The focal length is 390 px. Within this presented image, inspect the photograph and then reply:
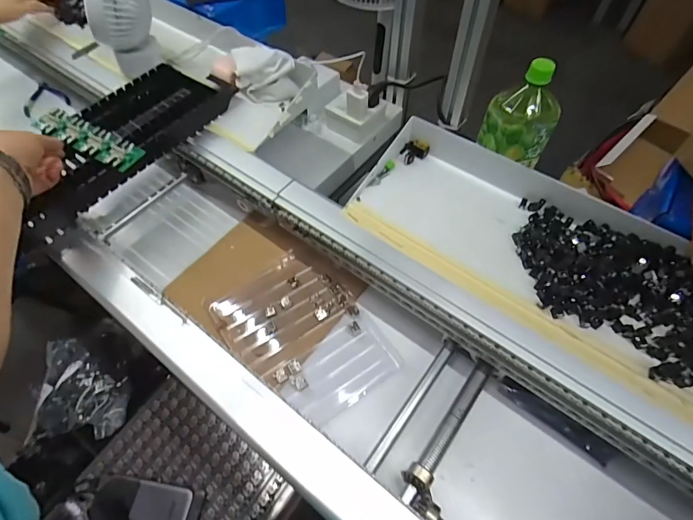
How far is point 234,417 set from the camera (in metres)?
0.380

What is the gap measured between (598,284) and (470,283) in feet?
0.438

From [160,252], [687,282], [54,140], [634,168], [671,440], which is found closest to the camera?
[671,440]

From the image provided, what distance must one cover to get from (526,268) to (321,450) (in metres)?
0.300

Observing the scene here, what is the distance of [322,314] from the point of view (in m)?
0.541

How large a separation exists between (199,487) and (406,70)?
76.7 centimetres

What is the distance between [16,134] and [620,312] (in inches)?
26.43

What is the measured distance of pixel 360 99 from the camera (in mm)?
672

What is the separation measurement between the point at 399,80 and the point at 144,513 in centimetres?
79.9

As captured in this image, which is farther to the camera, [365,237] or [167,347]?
[365,237]

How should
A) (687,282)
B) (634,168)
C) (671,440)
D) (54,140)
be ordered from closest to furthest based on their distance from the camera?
(671,440), (687,282), (54,140), (634,168)

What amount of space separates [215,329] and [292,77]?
0.403 m

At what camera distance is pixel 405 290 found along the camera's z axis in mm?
463

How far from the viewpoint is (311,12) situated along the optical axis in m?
1.551

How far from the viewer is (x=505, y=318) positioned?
43.3 centimetres

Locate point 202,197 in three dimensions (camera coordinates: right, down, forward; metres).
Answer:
(-0.246, -0.107, 0.669)

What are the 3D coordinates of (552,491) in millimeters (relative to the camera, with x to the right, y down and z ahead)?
(235, 264, 447)

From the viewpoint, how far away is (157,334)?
423 millimetres

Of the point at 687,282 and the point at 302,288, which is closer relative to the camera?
the point at 687,282

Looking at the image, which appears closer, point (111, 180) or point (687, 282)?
point (687, 282)

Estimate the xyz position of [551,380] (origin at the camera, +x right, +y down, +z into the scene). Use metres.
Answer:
(0.210, 0.124, 0.401)

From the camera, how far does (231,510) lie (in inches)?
21.60

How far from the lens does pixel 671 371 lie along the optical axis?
0.384 meters
